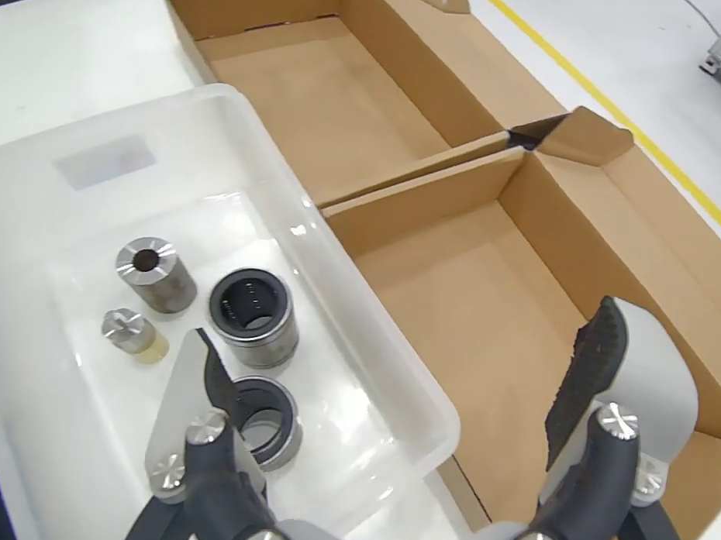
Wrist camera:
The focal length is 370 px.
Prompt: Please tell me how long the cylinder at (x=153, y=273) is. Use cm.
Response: 6.0 cm

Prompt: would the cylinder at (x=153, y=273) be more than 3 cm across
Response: yes

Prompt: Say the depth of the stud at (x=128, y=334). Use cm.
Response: 23.8 cm

